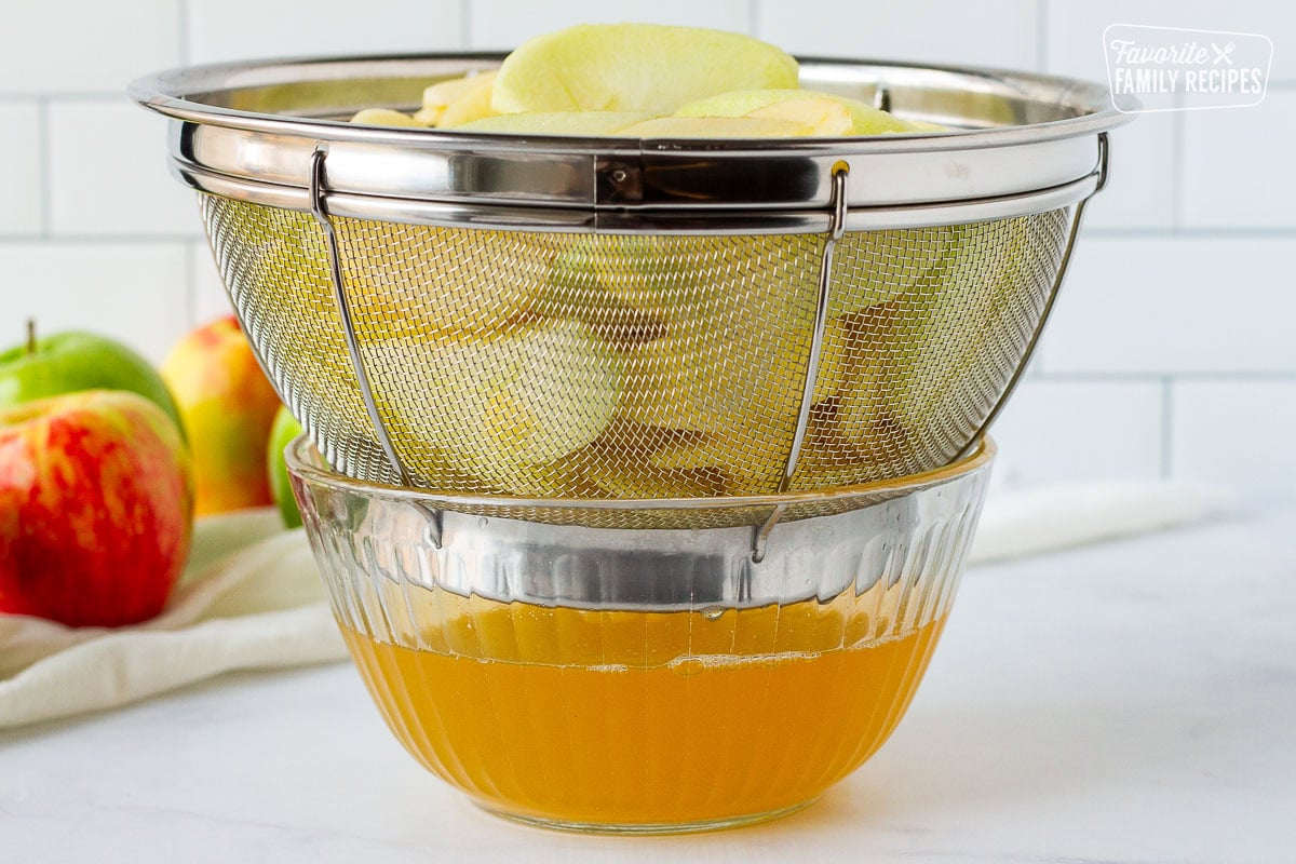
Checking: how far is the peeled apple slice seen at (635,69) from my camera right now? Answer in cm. approx. 62.4 cm
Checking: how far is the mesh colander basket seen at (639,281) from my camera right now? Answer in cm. approx. 53.5 cm
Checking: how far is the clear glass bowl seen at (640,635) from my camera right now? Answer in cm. approx. 57.1 cm
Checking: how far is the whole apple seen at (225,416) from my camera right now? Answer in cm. approx. 91.0 cm
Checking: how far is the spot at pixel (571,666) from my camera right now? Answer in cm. approx. 57.4 cm
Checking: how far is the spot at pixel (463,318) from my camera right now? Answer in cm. approx. 54.6 cm
